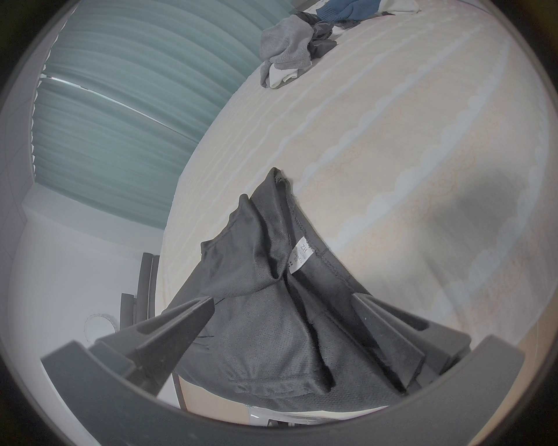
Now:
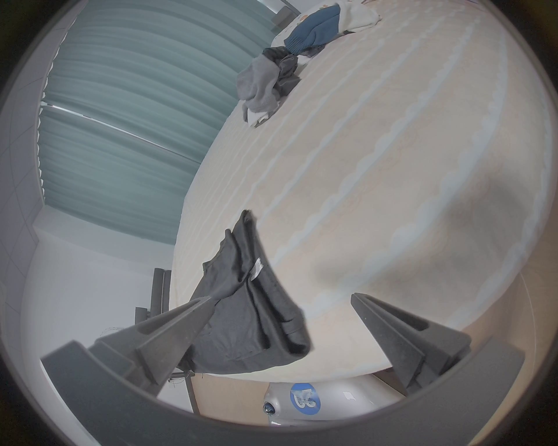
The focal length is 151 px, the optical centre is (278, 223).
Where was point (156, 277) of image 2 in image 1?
[144, 262]
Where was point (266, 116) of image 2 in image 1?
[294, 74]
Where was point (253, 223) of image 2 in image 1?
[288, 186]
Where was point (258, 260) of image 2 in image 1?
[302, 240]
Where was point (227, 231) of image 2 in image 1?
[244, 197]
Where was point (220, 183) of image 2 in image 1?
[226, 151]
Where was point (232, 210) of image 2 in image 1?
[246, 176]
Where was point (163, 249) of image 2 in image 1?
[151, 233]
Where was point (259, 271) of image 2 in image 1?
[306, 259]
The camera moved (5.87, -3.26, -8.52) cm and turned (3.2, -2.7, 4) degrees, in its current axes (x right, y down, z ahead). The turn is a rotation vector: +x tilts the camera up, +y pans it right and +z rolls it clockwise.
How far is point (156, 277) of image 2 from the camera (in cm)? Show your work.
In image 1: (144, 262)
Lens distortion: too large to triangulate
Depth ≈ 181.0 cm
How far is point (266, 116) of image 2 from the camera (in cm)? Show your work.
In image 1: (294, 74)
Lens distortion: too large to triangulate
Depth ≈ 34.6 cm
